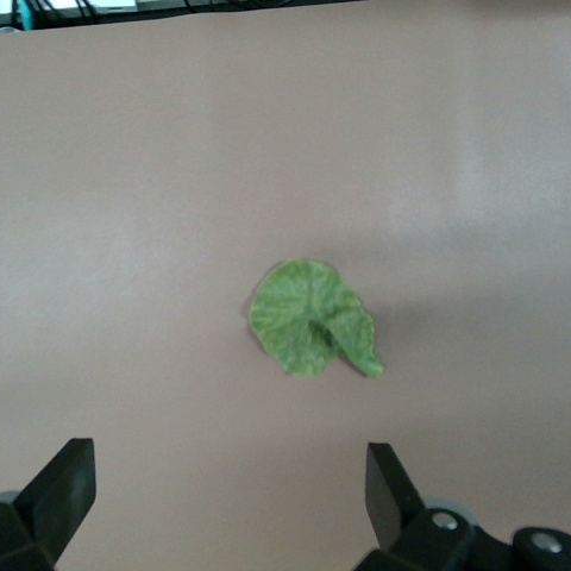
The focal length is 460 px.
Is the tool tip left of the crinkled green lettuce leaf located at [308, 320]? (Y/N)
Y.
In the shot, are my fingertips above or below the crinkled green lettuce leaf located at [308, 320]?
Below.
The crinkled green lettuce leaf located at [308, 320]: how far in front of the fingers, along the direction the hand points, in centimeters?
29.3
